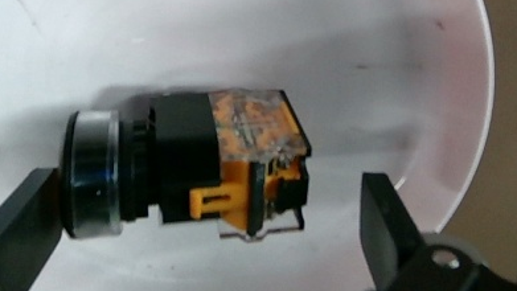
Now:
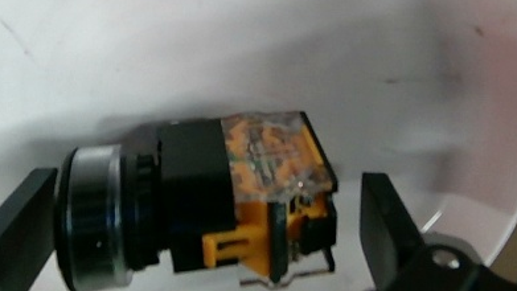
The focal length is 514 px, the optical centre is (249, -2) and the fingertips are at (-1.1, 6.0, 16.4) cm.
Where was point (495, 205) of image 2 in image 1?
[446, 180]
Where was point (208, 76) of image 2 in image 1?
[199, 53]
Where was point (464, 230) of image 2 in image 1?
[419, 202]
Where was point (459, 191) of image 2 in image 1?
[417, 167]
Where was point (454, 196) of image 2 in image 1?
[412, 171]
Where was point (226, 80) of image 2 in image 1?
[215, 58]
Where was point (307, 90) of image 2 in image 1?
[286, 71]
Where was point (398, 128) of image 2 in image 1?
[366, 109]
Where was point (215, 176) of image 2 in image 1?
[203, 138]
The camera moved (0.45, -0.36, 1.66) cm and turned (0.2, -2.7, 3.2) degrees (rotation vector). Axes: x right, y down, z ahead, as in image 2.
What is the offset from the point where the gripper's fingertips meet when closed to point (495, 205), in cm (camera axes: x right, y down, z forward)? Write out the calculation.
Same point in image 1: (446, 180)
Lens distortion: small
With the camera's turn undone = (446, 180) rotated by (-0.2, 2.7, -3.2) degrees = (485, 173)
Shift in y = 173 - 205 = -32 px
Pixels from centre = 173 - (-2) = 175 px
Depth = (focal length × move down - pixels from centre × move ahead) / shift = (514 × (-0.36) - 175 × 1.66) / (-32) = (-185.04 - 290.5) / (-32) = -475.54 / (-32) = 14.9 cm
Right of the camera = (x - centre x) × depth / focal length = (495 - 249) × 14.9 / 514 = 7.1 cm
Down from the camera = (y - centre y) × depth / focal length = (205 - (-2)) × 14.9 / 514 = 6.0 cm
From the fingertips = (right, down, depth) - fingertips = (7.1, 6.0, 14.9) - (-1.1, 6.0, 16.4) = (8.2, 0.0, -1.5) cm
Between the fingers? no
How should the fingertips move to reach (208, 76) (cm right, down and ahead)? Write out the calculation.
Same point in image 1: (199, 53)
Lens distortion: small
With the camera's turn undone = (199, 53) rotated by (-0.2, 2.7, -3.2) degrees = (227, 57)
Shift in x = 227 - 208 = 19 px
Pixels from centre = 227 - 249 = -22 px
Depth = (focal length × move right - pixels from centre × move ahead) / shift = (514 × 0.45 - (-22) × 1.66) / 19 = (231.3 - (-36.52)) / 19 = 267.82 / 19 = 14.1 cm
Right of the camera = (x - centre x) × depth / focal length = (208 - 249) × 14.1 / 514 = -1.1 cm
Down from the camera = (y - centre y) × depth / focal length = (76 - (-2)) × 14.1 / 514 = 2.1 cm
From the fingertips = (right, down, depth) - fingertips = (-1.1, 2.1, 14.1) - (-1.1, 6.0, 16.4) = (0.0, -3.9, -2.3) cm
Between the fingers? no
